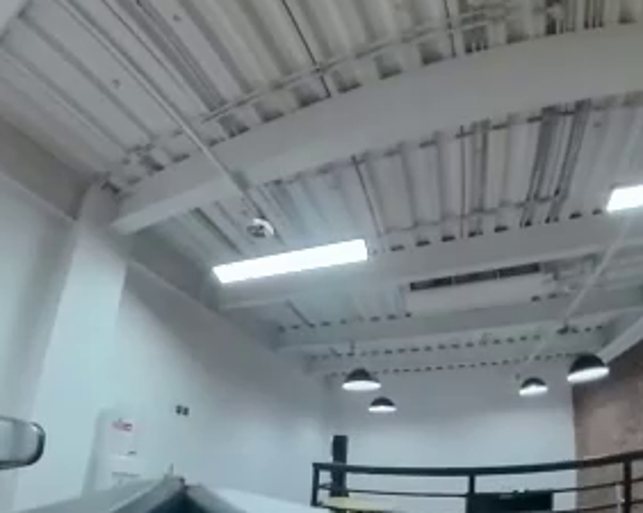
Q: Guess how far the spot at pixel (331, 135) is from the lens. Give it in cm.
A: 196.8 cm.
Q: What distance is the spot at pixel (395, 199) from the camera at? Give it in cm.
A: 301.0 cm.
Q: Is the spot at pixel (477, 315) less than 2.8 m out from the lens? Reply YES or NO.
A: NO.
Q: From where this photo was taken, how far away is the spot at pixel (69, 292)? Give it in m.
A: 1.916 m.
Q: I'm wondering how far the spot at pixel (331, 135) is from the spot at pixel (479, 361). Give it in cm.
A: 530.9 cm.
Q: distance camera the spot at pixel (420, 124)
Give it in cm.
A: 192.7 cm.
